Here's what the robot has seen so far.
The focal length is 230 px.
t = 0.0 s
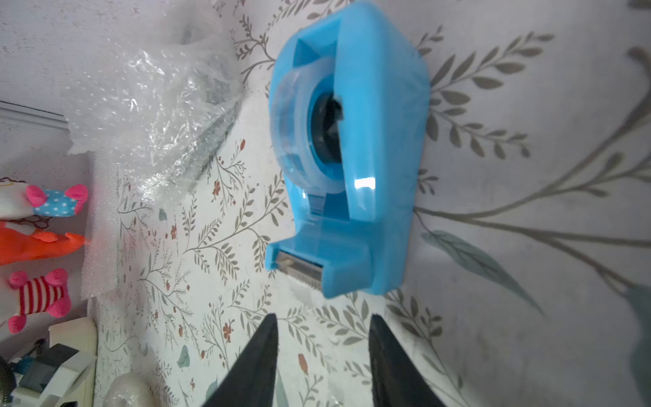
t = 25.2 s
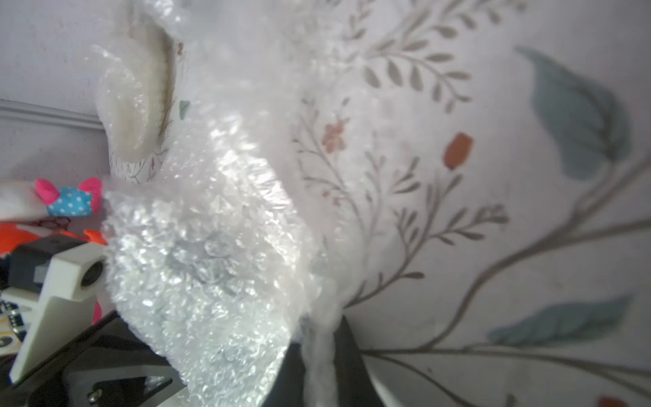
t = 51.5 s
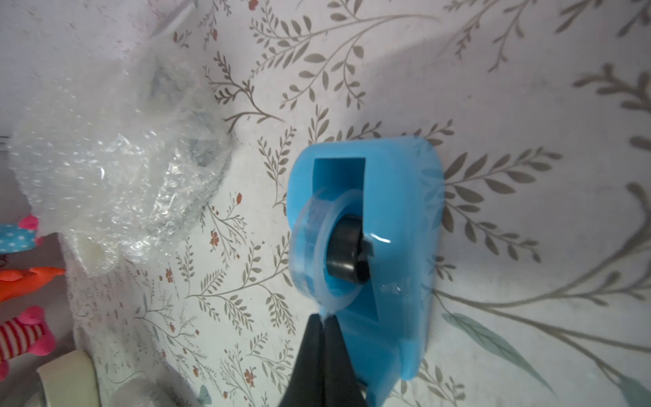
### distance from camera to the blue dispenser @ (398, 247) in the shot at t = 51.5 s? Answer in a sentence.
The distance from the camera to the blue dispenser @ (398, 247) in the shot at t = 51.5 s is 73 mm.

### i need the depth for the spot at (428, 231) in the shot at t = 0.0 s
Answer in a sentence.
The spot at (428, 231) in the shot at t = 0.0 s is at a depth of 95 mm.

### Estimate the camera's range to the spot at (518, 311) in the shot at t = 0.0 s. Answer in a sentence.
The z-distance from the camera to the spot at (518, 311) in the shot at t = 0.0 s is 76 mm.

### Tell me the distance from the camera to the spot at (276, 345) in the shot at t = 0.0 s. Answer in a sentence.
The camera sees the spot at (276, 345) in the shot at t = 0.0 s at a depth of 97 mm.

